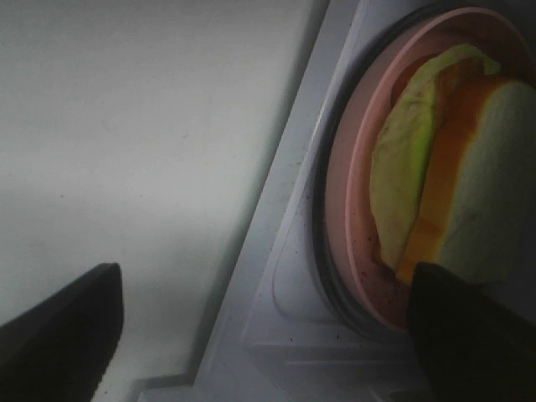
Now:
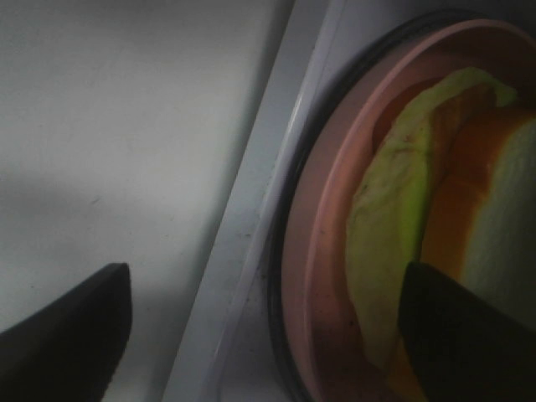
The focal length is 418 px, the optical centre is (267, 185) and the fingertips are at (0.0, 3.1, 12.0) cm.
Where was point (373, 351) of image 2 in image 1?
[387, 255]
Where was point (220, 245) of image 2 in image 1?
[274, 174]
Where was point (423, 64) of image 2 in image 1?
[430, 41]
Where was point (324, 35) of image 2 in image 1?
[359, 14]
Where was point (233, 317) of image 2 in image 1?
[285, 224]
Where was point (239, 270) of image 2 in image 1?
[291, 189]
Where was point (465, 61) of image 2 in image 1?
[462, 40]
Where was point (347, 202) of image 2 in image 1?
[373, 141]
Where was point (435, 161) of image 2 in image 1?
[438, 112]
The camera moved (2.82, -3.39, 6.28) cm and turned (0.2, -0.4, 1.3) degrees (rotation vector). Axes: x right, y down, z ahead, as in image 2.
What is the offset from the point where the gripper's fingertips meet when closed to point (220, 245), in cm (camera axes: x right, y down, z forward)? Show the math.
In image 1: (274, 174)
Lens distortion: small
With the camera's turn undone = (274, 174) rotated by (-0.2, 0.4, -1.3) degrees = (277, 175)
Parallax in y = 175 - 245 = -70 px
Pixels from centre = 175 - 185 = -10 px
Depth = (focal length * move down - pixels from centre * move ahead) / parallax = (418 * (-3.39) - (-10) * 6.28) / (-70) = (-1417.02 - (-62.8)) / (-70) = -1354.22 / (-70) = 19.3 cm
Right of the camera = (x - centre x) * depth / focal length = (220 - 267) * 19.3 / 418 = -2.2 cm
Down from the camera = (y - centre y) * depth / focal length = (245 - 185) * 19.3 / 418 = 2.8 cm
Offset = (right, down, depth) - fingertips = (-2.2, 2.8, 19.3) - (0.0, 3.1, 12.0) = (-2.2, -0.3, 7.3) cm
Would closing now pinch that exact spot? no
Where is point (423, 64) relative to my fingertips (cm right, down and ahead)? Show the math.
In image 1: (430, 41)
Lens distortion: small
With the camera's turn undone = (430, 41) rotated by (-0.2, 0.4, -1.3) degrees = (430, 39)
Parallax in y = 39 - 64 = -25 px
Pixels from centre = 39 - 185 = -146 px
Depth = (focal length * move down - pixels from centre * move ahead) / parallax = (418 * (-3.39) - (-146) * 6.28) / (-25) = (-1417.02 - (-916.88)) / (-25) = -500.14 / (-25) = 20.0 cm
Right of the camera ≈ 7.4 cm
Down from the camera ≈ -5.7 cm
Offset = (right, down, depth) - fingertips = (7.4, -5.7, 20.0) - (0.0, 3.1, 12.0) = (7.4, -8.8, 8.0) cm
Would closing now pinch that exact spot? no
